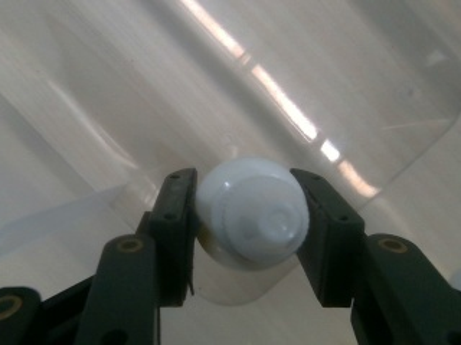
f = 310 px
How wide does the hand have to open to take the small white bottle? Reply in plain English.
=> Side to side, the width of the small white bottle is about 3 cm.
